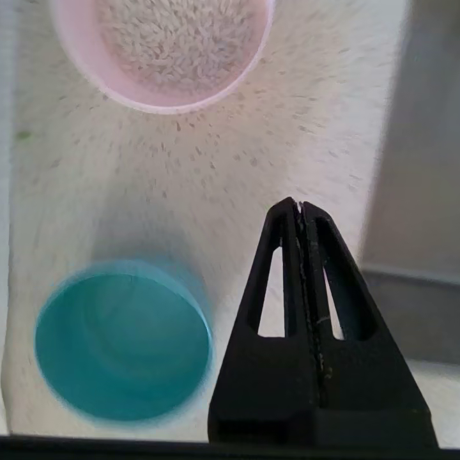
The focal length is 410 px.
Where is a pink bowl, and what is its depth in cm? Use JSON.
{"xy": [161, 52], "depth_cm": 27.8}
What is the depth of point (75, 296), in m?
0.290
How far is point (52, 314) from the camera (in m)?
0.269
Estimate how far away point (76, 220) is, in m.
0.302
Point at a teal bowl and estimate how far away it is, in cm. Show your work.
Location: (122, 342)
Endpoints: (85, 271), (159, 418)
Size in the image = √((159 − 85)² + (418 − 271)²) = 165 px
True size ≈ 11.6 cm
Depth = focal length × true size ÷ size in the image = 410 × 11.6 ÷ 165 = 28.8 cm
